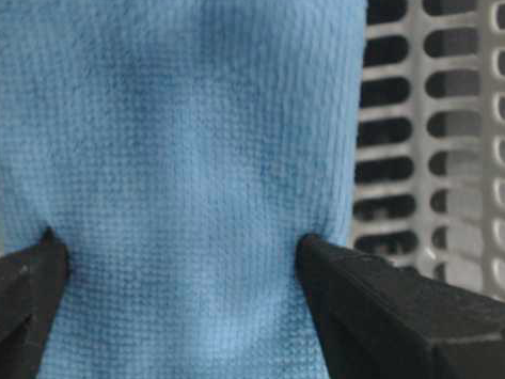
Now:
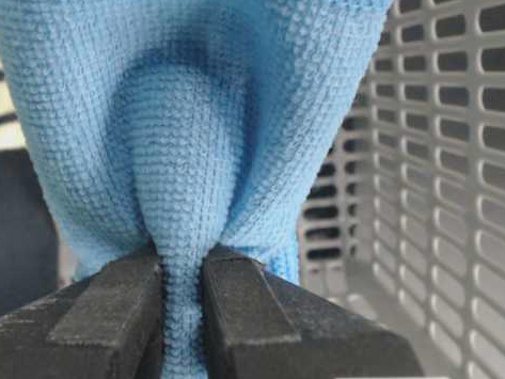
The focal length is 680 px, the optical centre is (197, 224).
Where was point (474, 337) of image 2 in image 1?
out of view
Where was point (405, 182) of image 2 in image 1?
out of view
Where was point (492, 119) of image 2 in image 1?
out of view
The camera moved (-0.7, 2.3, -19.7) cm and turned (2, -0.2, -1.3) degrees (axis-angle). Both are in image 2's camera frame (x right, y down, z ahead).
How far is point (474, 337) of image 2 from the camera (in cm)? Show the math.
Match in image 1: out of view, so can't triangulate
Depth by eye ≈ 34.0 cm
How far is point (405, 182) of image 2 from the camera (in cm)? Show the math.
Match in image 1: out of view, so can't triangulate
Depth by eye ≈ 39.7 cm
